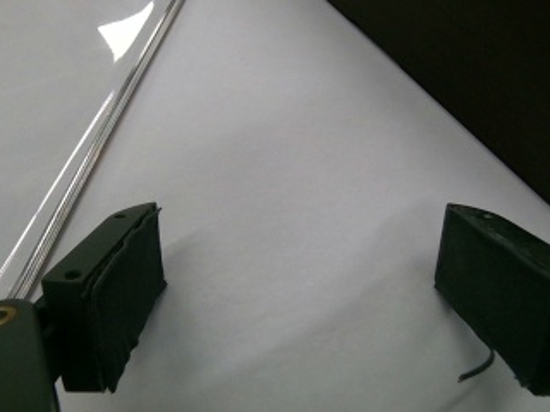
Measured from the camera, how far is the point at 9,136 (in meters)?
0.13

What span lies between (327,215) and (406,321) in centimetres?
3.8

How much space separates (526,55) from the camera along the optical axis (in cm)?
10.1

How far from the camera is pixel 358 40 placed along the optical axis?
155 millimetres

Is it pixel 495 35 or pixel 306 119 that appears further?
pixel 306 119

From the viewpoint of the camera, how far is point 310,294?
4.12 inches

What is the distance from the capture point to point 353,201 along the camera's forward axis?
11.9 cm

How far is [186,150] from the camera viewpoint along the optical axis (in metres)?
0.13

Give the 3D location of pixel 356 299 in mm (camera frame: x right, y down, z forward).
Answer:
(23, 26, 104)

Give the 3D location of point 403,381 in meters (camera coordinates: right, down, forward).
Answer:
(0.032, 0.044, 0.094)

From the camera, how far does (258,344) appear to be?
0.10 metres

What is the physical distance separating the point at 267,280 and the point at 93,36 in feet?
0.42

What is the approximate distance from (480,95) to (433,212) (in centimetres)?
4.0

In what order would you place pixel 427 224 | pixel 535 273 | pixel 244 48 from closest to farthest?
1. pixel 535 273
2. pixel 427 224
3. pixel 244 48

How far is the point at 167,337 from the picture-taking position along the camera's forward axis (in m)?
0.10

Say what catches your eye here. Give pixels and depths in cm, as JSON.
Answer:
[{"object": "tray", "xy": [521, 103], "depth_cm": 10.8}]

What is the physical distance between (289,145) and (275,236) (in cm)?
3.5

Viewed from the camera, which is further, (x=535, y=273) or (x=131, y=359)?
(x=131, y=359)
